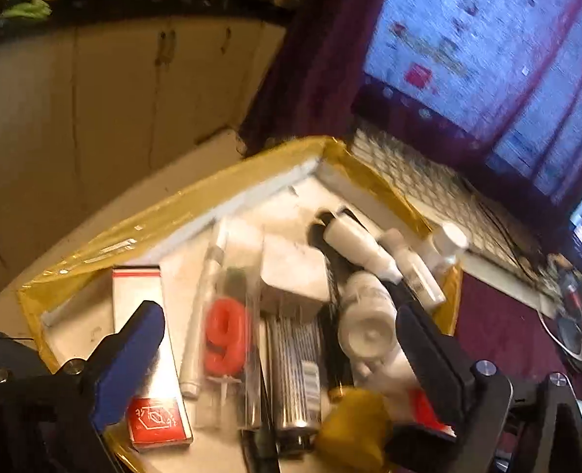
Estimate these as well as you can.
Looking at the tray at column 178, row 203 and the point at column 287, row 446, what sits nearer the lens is the point at column 287, row 446.
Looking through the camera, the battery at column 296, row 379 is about 14.5 centimetres away.
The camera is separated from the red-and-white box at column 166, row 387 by 11.0 centimetres.
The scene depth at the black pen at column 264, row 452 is 11.7 centimetres.
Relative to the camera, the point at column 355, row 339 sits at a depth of 14.4 centimetres.
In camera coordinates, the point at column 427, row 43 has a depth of 29.4 centimetres.
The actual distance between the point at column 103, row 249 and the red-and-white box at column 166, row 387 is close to 7.3 centimetres.
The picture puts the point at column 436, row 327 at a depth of 8.9 centimetres.
